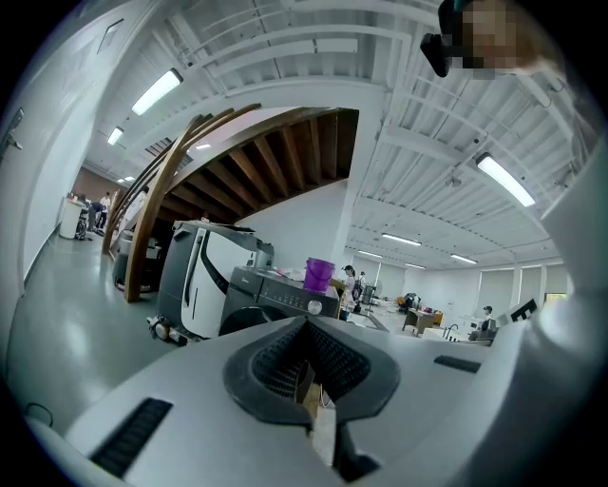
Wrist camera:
<question>Say the depth of the machine @ [271, 303]. I need it in meters. Tell me briefly. Don't guess: give "unknown" if it isn't shown.</question>
<answer>Depth: 0.67m.</answer>
<question>Please identify which of the spot at pixel [407, 177] and the spot at pixel [393, 191] is nearest the camera. Answer in a sentence.</question>
<answer>The closer one is the spot at pixel [407, 177].</answer>
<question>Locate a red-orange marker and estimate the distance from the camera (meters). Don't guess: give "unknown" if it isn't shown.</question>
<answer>unknown</answer>
